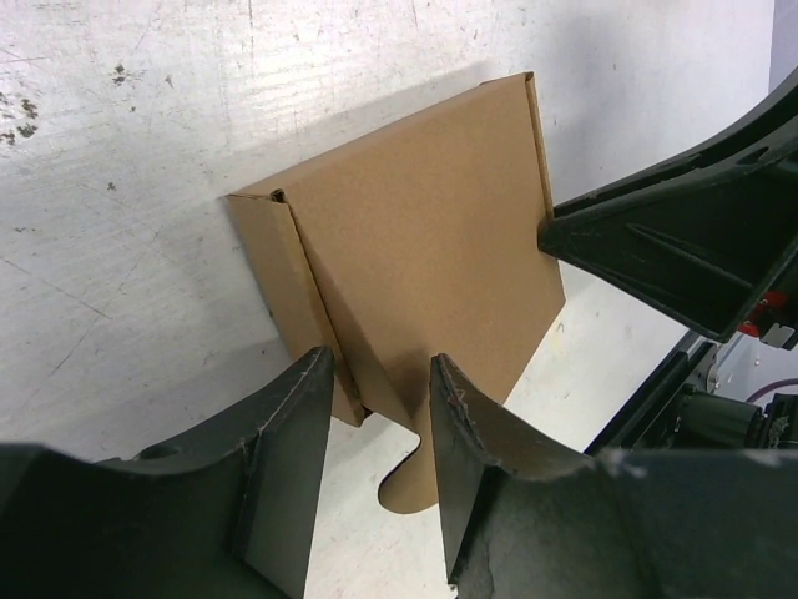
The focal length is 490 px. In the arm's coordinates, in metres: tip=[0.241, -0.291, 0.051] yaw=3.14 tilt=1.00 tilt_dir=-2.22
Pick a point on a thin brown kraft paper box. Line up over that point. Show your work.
Thin brown kraft paper box: pixel (392, 246)
Spot straight below the gripper: (380, 361)
Offset right in the image ≈ 0.006 m
Offset up in the image ≈ 0.034 m
Image right, in the arm's axes = (cos(yaw), sin(yaw)) = (cos(3.14), sin(3.14)) = (-1.000, 0.002)
Image up, in the arm's axes = (-sin(yaw), cos(yaw)) = (-0.002, -1.000)
Move = offset right * image right + offset up * image up = 0.006 * (-1.000, 0.002) + 0.034 * (-0.002, -1.000) = (-0.006, -0.034) m
Target = tip + move = (0.241, -0.291) + (-0.006, -0.034) = (0.235, -0.325) m
Length of the move = sqrt((-0.006)^2 + (-0.034)^2) = 0.035 m
Already lined up (within 0.02 m)? 0.035 >= 0.02, so no
